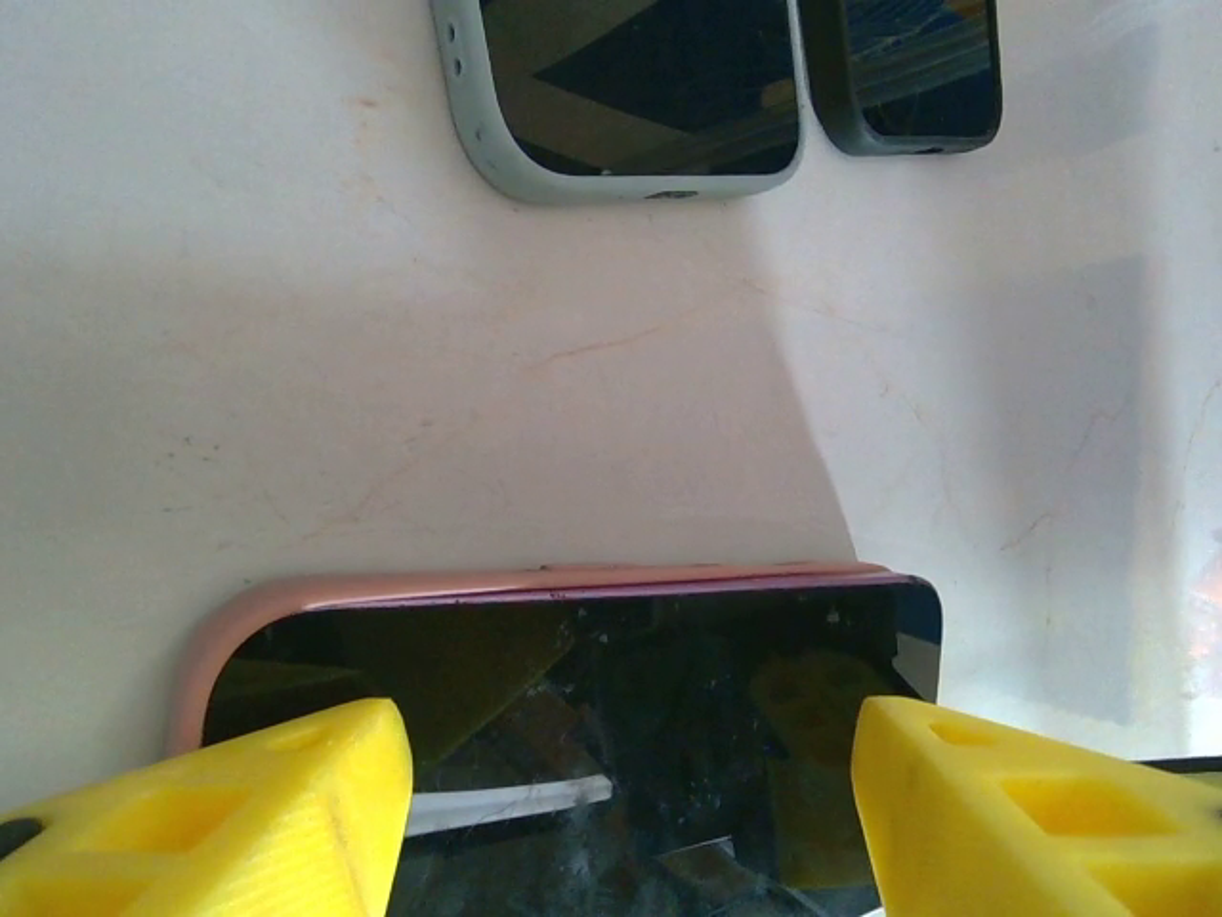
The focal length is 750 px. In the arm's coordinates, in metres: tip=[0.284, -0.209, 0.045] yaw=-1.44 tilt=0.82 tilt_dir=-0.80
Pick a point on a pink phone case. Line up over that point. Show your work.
Pink phone case: pixel (210, 640)
Where the gripper would land: (528, 697)
Gap right in the picture ≈ -0.041 m
Gap up in the picture ≈ 0.013 m
Picture right, in the arm's axes = (cos(yaw), sin(yaw)) = (cos(-1.44), sin(-1.44)) = (0.130, -0.991)
Picture up, in the arm's axes = (-sin(yaw), cos(yaw)) = (0.991, 0.130)
Move = gap right × picture right + gap up × picture up = -0.041 × (0.130, -0.991) + 0.013 × (0.991, 0.130) = (0.008, 0.042) m
Goal = tip + move = (0.284, -0.209) + (0.008, 0.042) = (0.292, -0.167) m
Length of the move = √(0.008² + 0.042²) = 0.043 m
Lined up before the move (within 0.02 m)? 0.043 ≥ 0.02, so no
